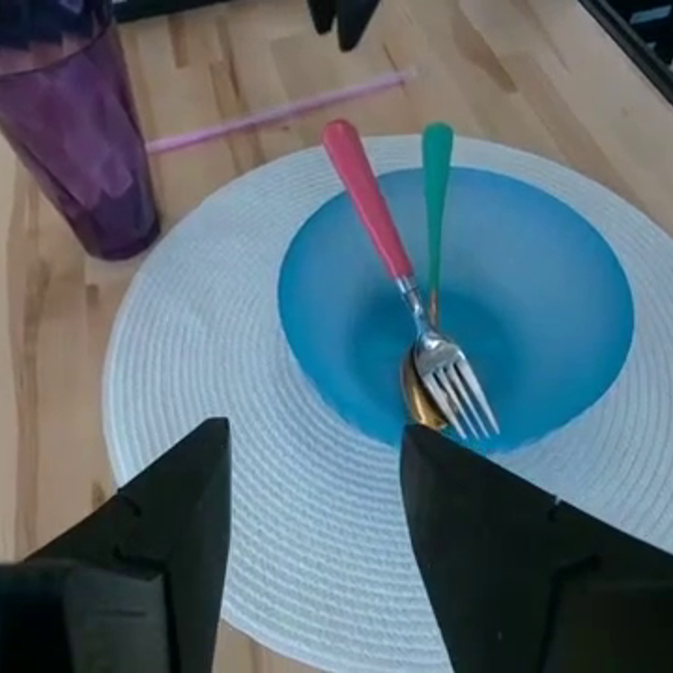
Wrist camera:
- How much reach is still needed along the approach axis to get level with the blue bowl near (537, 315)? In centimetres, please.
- About 23.1 centimetres
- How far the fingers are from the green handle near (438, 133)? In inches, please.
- About 11.0 inches
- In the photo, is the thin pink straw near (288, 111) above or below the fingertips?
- Above
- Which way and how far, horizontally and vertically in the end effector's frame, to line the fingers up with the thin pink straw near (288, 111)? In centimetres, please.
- 0.6 centimetres to the right, 6.4 centimetres up
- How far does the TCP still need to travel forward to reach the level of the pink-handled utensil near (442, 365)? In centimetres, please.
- About 21.3 centimetres
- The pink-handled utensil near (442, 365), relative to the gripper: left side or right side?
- Right
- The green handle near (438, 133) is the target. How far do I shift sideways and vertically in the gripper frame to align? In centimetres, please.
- 8.5 centimetres to the right, 5.0 centimetres up
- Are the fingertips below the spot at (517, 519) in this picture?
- No
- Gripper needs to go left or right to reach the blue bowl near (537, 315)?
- Right
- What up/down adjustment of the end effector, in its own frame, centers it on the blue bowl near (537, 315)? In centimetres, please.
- 4.7 centimetres down
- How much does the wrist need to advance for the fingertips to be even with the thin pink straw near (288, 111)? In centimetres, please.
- About 43.0 centimetres
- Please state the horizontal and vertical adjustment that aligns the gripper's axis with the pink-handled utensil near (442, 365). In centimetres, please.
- 8.5 centimetres to the right, 7.1 centimetres down
